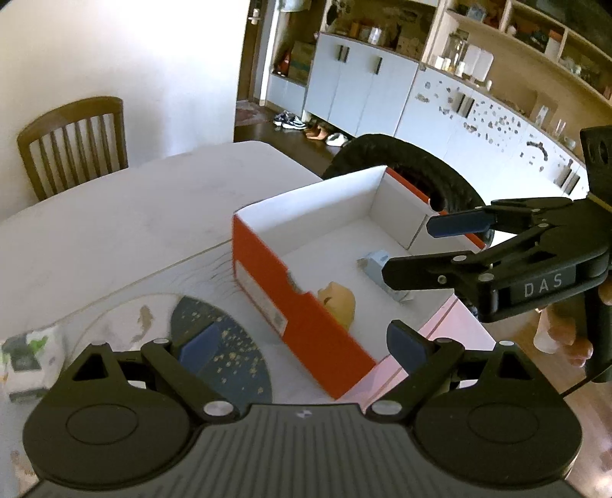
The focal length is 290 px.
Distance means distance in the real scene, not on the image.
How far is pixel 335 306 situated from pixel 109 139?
3.588ft

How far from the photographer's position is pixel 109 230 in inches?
14.74

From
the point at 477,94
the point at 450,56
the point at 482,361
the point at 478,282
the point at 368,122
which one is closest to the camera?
the point at 482,361

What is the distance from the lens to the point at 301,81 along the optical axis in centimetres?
237.8

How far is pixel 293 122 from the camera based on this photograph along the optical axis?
8.272ft

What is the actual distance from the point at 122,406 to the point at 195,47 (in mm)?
1270

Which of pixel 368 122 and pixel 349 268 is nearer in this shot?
pixel 349 268

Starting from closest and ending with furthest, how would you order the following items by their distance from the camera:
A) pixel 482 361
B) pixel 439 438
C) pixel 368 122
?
pixel 439 438 → pixel 482 361 → pixel 368 122

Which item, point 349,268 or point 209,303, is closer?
point 209,303

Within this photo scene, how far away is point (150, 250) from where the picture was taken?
1.208 feet

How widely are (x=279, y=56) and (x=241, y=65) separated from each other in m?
0.424

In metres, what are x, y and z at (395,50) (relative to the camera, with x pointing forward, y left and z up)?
(1.734, -0.723, 1.598)

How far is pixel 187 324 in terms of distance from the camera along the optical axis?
0.309 meters

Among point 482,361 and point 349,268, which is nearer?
point 482,361

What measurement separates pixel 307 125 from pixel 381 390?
268.0 centimetres

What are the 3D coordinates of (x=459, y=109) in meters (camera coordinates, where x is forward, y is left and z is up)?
(1.461, -1.005, 0.930)

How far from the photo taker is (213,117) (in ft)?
3.895

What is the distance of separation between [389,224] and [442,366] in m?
0.427

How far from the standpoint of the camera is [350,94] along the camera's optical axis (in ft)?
6.729

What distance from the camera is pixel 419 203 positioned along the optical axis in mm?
412

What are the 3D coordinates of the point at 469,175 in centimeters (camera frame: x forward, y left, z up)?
(161.6, -110.6, 52.5)

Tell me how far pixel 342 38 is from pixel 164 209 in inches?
89.16

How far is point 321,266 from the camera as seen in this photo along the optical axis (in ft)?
1.337
